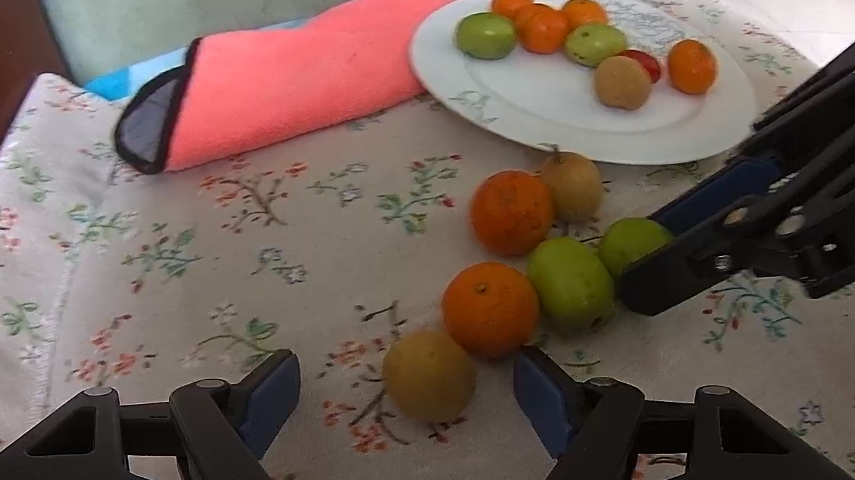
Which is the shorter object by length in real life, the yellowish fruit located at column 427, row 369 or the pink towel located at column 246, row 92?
the yellowish fruit
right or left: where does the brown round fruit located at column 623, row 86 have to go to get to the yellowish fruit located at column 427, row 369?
left
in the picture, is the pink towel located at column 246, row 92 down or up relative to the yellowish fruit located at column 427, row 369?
up
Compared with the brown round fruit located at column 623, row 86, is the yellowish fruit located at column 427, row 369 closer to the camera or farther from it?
closer
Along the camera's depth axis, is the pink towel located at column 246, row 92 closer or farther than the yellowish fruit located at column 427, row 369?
farther
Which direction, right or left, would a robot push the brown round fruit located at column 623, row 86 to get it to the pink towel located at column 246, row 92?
left
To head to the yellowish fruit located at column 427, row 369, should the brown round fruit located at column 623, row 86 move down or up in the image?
down
